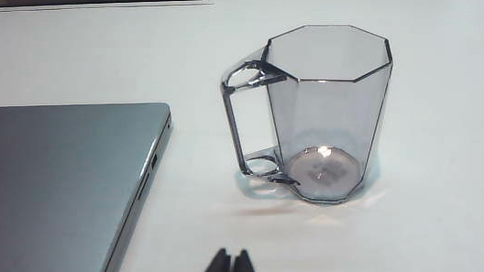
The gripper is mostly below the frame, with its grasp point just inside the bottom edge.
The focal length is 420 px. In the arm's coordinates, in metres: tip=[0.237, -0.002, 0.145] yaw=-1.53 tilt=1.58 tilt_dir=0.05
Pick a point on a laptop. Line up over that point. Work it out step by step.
Laptop: at (57, 190)
Spot straight below the gripper: below the image
Gap right in the image ≈ -0.148 m
Gap up in the image ≈ 0.150 m
Image right, in the arm's axes = (cos(yaw), sin(yaw)) = (cos(-1.53), sin(-1.53)) = (0.041, -0.999)
Image up, in the arm's axes = (-sin(yaw), cos(yaw)) = (0.999, 0.041)
Move = gap right * image right + gap up * image up = -0.148 * (0.041, -0.999) + 0.150 * (0.999, 0.041) = (0.144, 0.154) m
Goal = tip + move = (0.237, -0.002) + (0.144, 0.154) = (0.381, 0.152) m
Length of the move = sqrt(0.144^2 + 0.154^2) = 0.211 m
Lined up to begin with (within 0.02 m)? 0.211 >= 0.02, so no
